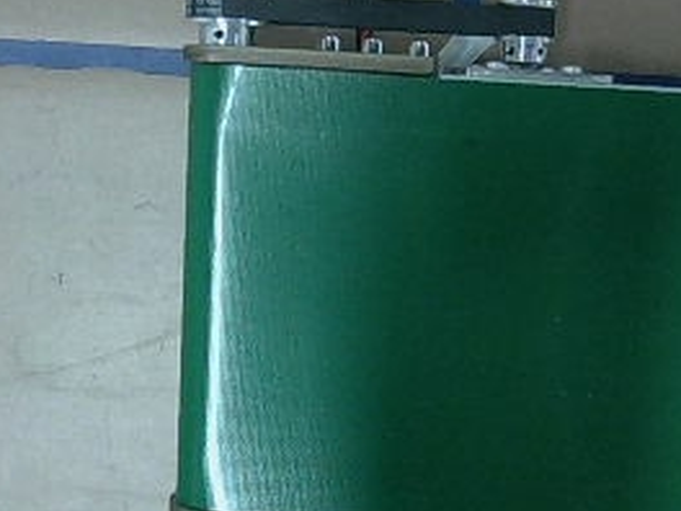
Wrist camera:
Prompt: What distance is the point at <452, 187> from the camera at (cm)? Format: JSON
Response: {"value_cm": 38.5}

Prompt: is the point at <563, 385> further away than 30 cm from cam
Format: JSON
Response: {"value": true}

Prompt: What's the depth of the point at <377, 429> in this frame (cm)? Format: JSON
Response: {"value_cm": 39.6}

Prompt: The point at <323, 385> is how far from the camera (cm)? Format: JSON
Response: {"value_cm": 39.5}

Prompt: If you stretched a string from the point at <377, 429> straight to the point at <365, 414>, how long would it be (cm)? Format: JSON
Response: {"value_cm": 0.7}

